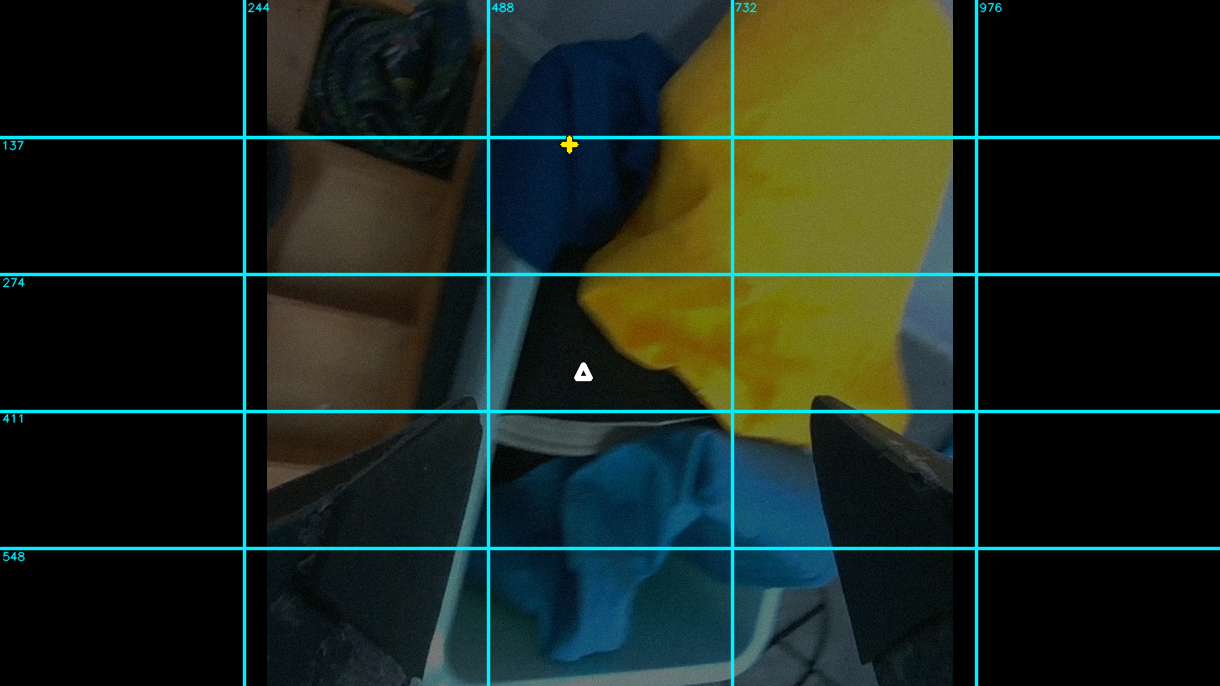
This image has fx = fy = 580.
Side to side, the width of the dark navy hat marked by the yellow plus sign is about 6.7 cm.
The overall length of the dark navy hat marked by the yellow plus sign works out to 11.4 cm.
